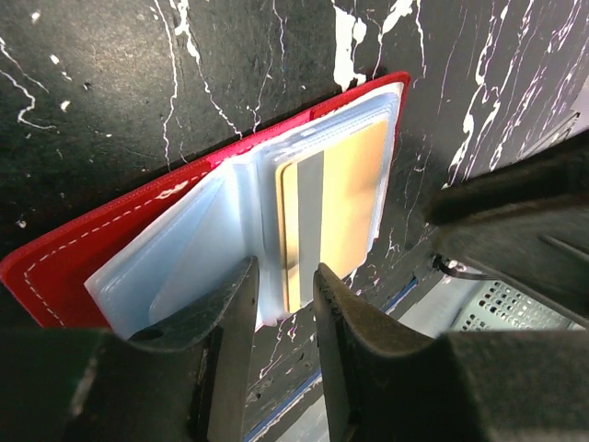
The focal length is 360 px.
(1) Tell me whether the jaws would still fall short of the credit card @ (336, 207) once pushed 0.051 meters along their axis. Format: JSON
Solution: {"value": false}
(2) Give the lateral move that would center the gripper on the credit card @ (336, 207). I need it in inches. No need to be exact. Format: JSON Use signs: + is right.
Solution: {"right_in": 1}
